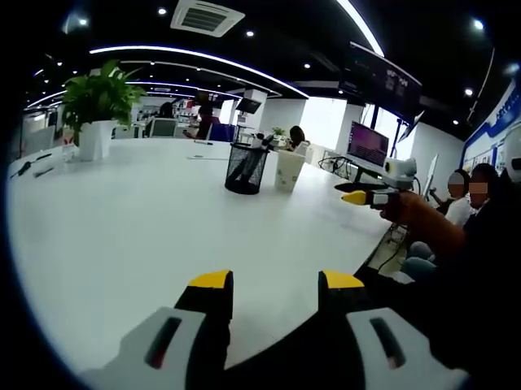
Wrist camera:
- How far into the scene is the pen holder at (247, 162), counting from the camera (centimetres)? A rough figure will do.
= 34
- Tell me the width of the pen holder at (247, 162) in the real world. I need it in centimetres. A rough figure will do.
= 7
